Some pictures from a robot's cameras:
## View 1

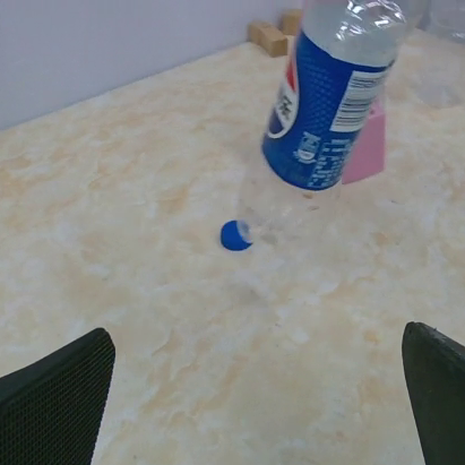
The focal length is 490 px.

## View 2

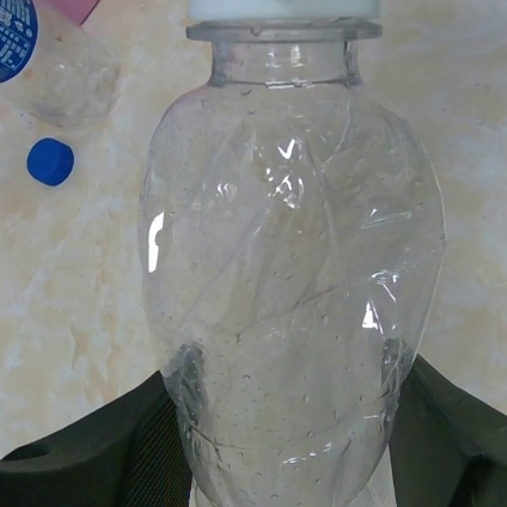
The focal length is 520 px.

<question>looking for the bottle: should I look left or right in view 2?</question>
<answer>left</answer>
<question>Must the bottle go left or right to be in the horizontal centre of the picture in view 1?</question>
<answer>left</answer>
